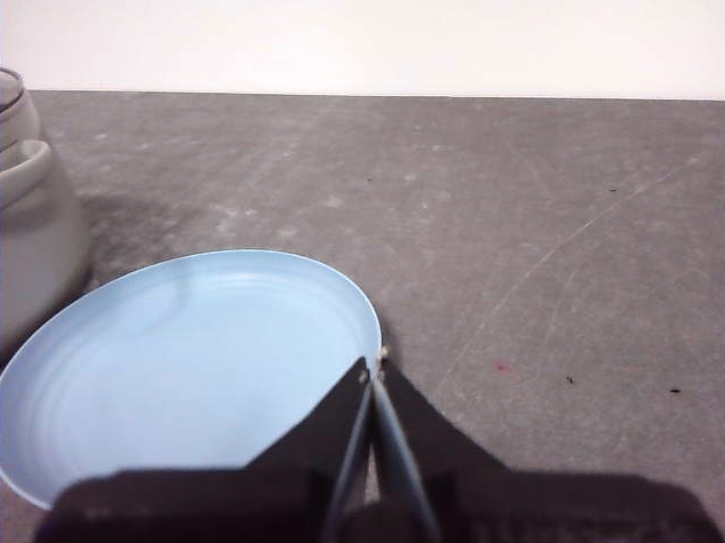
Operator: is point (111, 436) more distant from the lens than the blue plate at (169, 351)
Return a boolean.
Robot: false
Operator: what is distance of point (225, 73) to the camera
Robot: 800mm
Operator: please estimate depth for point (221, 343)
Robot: 323mm
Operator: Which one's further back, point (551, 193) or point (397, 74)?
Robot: point (397, 74)
